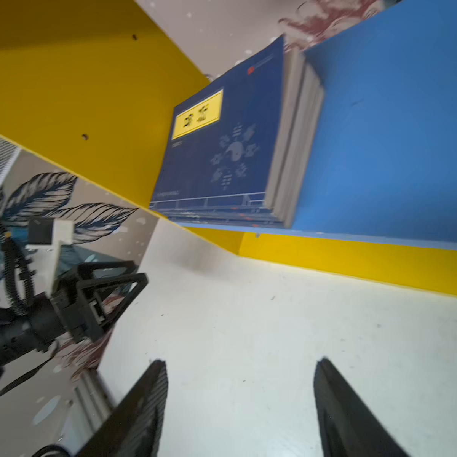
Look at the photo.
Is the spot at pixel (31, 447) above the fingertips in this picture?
no
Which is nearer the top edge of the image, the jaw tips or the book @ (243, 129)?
the book @ (243, 129)
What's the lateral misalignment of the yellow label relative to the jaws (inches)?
left by 1.5 inches
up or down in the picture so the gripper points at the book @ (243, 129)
up
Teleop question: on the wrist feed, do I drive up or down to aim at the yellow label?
up
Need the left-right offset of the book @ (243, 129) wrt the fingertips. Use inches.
right by 0.2 inches
